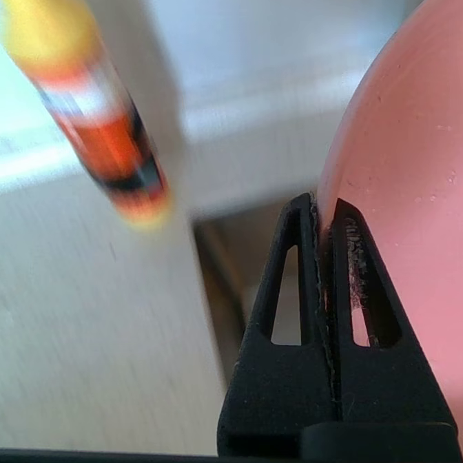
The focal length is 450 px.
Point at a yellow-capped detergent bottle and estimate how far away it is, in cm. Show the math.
Pixel: (87, 107)
Edge pixels: (50, 115), (115, 71)
Apparent size = sqrt((115 - 50)^2 + (115 - 71)^2) = 78 px
Real size: about 5.5 cm
Depth = focal length * real size / apparent size = 450 * 5.5 / 78 = 31.7 cm
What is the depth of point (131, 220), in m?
0.44
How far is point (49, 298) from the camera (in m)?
0.41
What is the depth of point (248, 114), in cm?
49.4
